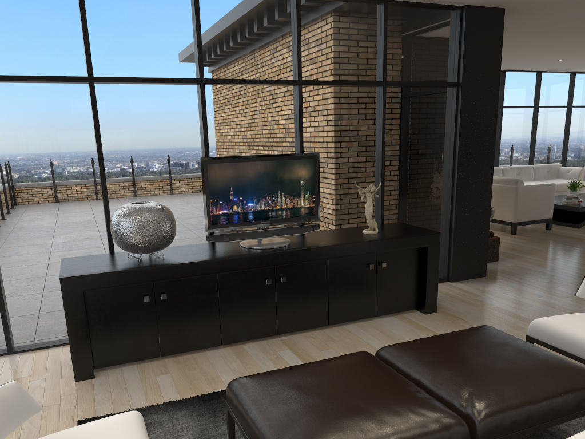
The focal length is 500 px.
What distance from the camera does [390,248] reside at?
13.8 feet

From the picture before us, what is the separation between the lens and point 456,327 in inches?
164

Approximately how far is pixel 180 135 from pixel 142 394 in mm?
2073

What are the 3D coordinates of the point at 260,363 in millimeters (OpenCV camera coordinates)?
(-232, 1036, 3572)

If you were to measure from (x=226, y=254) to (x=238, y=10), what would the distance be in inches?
79.1

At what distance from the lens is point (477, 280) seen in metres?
5.47

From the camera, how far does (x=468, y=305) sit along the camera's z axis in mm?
4666

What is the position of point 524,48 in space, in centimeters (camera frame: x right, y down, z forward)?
(344, -252, 777)

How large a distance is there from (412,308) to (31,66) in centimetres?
359

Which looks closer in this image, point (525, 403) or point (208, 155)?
point (525, 403)

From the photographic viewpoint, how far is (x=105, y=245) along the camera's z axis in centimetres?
407

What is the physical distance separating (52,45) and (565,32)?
5966 mm

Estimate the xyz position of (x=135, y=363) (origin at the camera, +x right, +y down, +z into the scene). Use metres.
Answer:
(-1.15, 1.05, 3.64)

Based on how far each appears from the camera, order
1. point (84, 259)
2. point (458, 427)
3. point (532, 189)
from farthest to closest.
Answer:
point (532, 189)
point (84, 259)
point (458, 427)

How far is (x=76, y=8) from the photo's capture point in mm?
3800

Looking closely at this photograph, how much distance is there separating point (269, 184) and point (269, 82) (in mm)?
929

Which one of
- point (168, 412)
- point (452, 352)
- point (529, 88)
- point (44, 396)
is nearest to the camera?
point (452, 352)

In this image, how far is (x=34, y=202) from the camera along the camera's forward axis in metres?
3.84

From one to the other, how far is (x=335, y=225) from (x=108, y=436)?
3.27 m

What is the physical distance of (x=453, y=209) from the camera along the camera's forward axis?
5321 mm

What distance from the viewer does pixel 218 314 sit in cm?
379

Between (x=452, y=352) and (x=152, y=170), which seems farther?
(x=152, y=170)

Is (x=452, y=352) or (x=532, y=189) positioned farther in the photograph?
(x=532, y=189)
